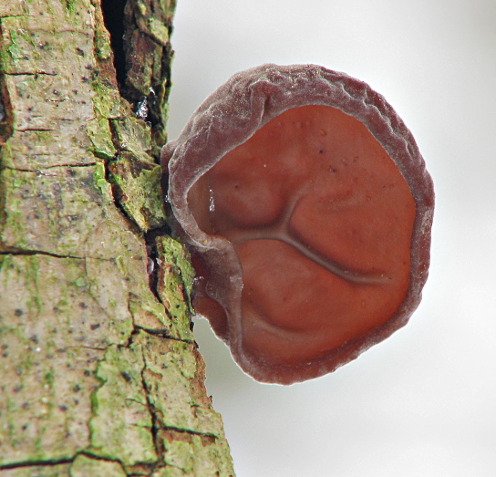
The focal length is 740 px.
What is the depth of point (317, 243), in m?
0.111
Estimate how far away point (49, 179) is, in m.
0.083
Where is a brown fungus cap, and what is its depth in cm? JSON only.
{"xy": [302, 218], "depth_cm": 10.9}
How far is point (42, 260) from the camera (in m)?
0.080
